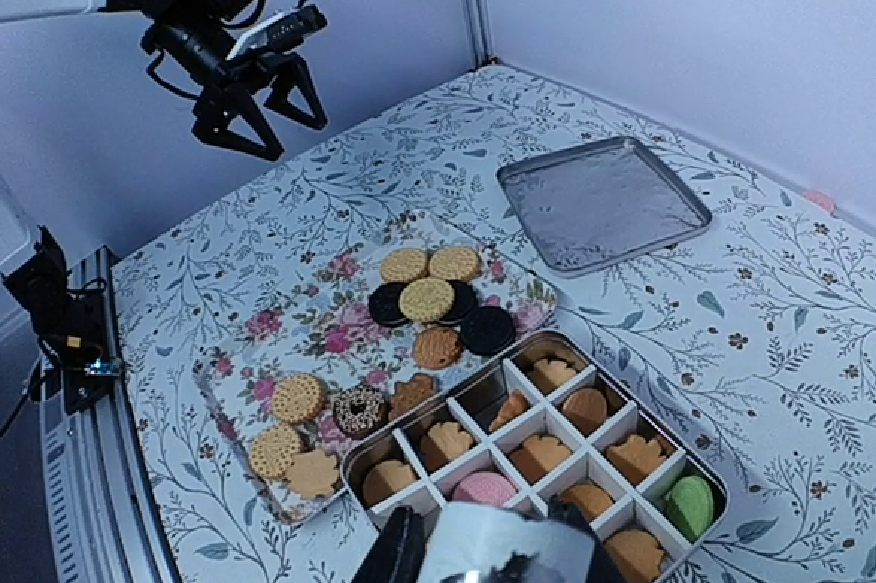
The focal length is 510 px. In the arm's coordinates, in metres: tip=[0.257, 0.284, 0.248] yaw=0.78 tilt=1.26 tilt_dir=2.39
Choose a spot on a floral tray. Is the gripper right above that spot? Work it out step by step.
Floral tray: pixel (317, 328)
Spot straight below the gripper: (486, 525)
Offset right in the picture ≈ -0.185 m
Offset up in the picture ≈ 0.262 m
Picture right, in the arm's axes = (cos(yaw), sin(yaw)) = (cos(0.78), sin(0.78)) = (0.711, 0.703)
Picture up, in the arm's axes = (-sin(yaw), cos(yaw)) = (-0.703, 0.711)
Move = offset right * picture right + offset up * picture up = -0.185 * (0.711, 0.703) + 0.262 * (-0.703, 0.711) = (-0.316, 0.056) m
Goal = tip + move = (0.257, 0.284) + (-0.316, 0.056) = (-0.059, 0.340) m
Distance to move = sqrt((-0.316)^2 + 0.056^2) = 0.321 m
Lined up (within 0.02 m)? 0.321 >= 0.02, so no
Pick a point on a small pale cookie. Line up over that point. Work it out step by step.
Small pale cookie: pixel (314, 473)
Spot straight below the gripper: (486, 525)
Offset right in the picture ≈ -0.155 m
Offset up in the picture ≈ 0.112 m
Picture right, in the arm's axes = (cos(yaw), sin(yaw)) = (cos(0.78), sin(0.78)) = (0.711, 0.703)
Picture up, in the arm's axes = (-sin(yaw), cos(yaw)) = (-0.703, 0.711)
Move = offset right * picture right + offset up * picture up = -0.155 * (0.711, 0.703) + 0.112 * (-0.703, 0.711) = (-0.189, -0.029) m
Goal = tip + move = (0.257, 0.284) + (-0.189, -0.029) = (0.068, 0.255) m
Distance to move = sqrt((-0.189)^2 + (-0.029)^2) = 0.191 m
Lined up before the move (within 0.02 m)? 0.191 >= 0.02, so no
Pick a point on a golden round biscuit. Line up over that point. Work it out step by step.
Golden round biscuit: pixel (426, 298)
Spot straight below the gripper: (486, 525)
Offset right in the picture ≈ -0.075 m
Offset up in the picture ≈ 0.265 m
Picture right, in the arm's axes = (cos(yaw), sin(yaw)) = (cos(0.78), sin(0.78)) = (0.711, 0.703)
Picture up, in the arm's axes = (-sin(yaw), cos(yaw)) = (-0.703, 0.711)
Move = offset right * picture right + offset up * picture up = -0.075 * (0.711, 0.703) + 0.265 * (-0.703, 0.711) = (-0.240, 0.136) m
Goal = tip + move = (0.257, 0.284) + (-0.240, 0.136) = (0.017, 0.420) m
Distance to move = sqrt((-0.240)^2 + 0.136^2) = 0.276 m
Lined up before the move (within 0.02 m)? 0.276 >= 0.02, so no
